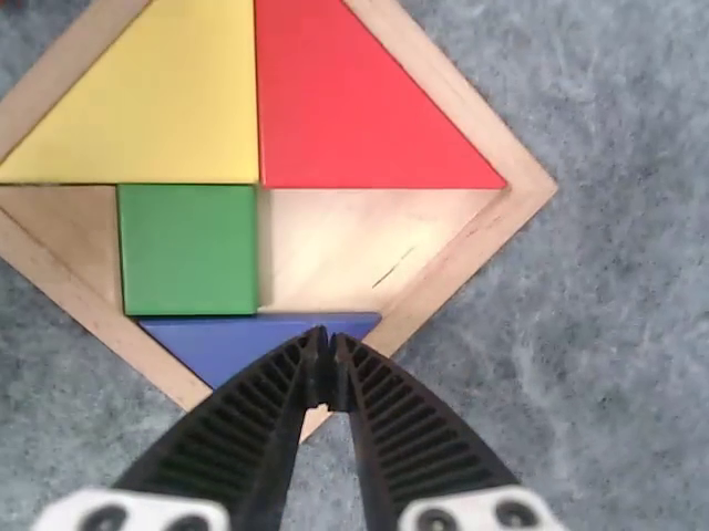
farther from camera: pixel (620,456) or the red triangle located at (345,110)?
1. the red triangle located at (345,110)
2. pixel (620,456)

2

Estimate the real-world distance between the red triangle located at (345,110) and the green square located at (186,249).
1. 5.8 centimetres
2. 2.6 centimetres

1

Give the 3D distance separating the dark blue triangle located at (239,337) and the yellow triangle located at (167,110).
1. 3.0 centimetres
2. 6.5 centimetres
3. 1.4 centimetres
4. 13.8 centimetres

2

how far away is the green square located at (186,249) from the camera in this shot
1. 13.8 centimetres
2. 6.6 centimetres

1

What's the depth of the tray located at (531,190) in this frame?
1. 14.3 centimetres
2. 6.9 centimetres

1

